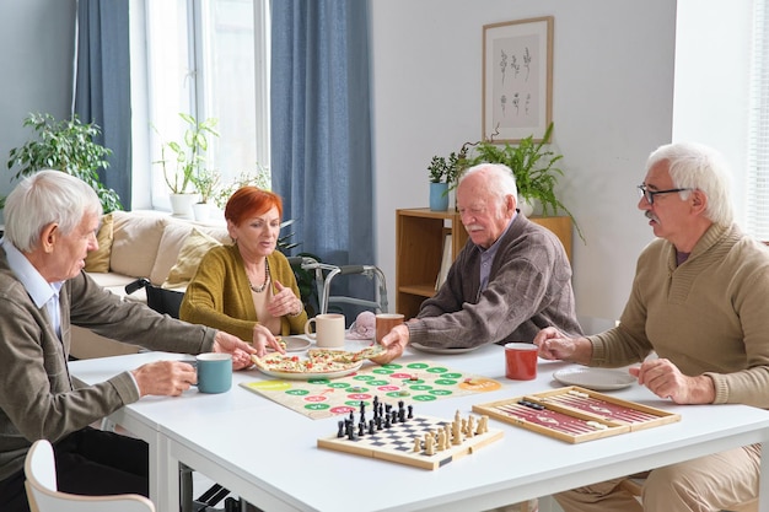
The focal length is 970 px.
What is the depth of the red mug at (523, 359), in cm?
241.8
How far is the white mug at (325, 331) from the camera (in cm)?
277.7
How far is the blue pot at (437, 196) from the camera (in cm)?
444.1
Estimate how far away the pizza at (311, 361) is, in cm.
253.3
